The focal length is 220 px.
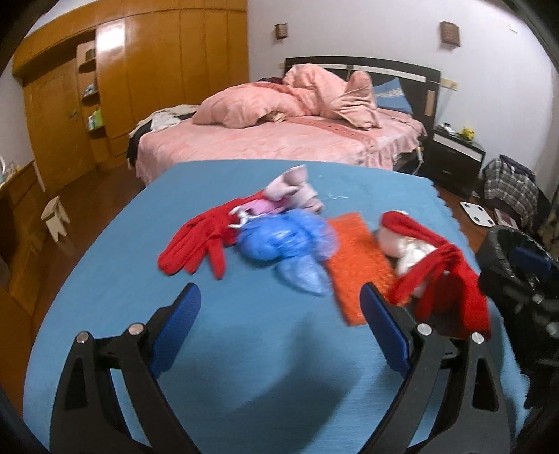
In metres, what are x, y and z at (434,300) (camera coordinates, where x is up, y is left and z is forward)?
(-0.063, -0.137, 0.148)

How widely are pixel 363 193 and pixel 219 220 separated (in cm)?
23.1

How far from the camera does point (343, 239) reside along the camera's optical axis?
0.225 metres

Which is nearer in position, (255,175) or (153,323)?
(153,323)

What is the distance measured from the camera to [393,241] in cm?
19.6

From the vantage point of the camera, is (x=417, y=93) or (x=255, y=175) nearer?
(x=255, y=175)

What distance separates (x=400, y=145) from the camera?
3.651 ft

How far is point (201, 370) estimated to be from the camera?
13.1 centimetres

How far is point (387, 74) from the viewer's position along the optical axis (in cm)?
150.9

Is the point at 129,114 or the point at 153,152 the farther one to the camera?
the point at 129,114

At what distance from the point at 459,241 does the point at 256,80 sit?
11.833 ft

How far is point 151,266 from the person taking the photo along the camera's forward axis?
21.5 centimetres

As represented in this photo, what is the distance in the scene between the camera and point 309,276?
7.37 inches

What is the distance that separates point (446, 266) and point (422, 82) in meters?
2.158

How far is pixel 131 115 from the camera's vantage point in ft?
6.371

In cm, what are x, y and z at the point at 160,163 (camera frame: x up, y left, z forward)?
(28.4, 51.9, 79.0)

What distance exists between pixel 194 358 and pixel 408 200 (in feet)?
1.214

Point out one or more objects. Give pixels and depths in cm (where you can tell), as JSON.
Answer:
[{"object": "small stool", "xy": [54, 217]}, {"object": "plaid bag", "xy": [510, 182]}, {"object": "wooden wardrobe", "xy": [140, 87], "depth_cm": 182.1}, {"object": "crumpled blue plastic bag", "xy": [283, 241], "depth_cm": 19.7}, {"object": "pink bed", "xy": [280, 140], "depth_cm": 71.9}, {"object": "red cloth", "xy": [451, 290], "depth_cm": 13.2}]
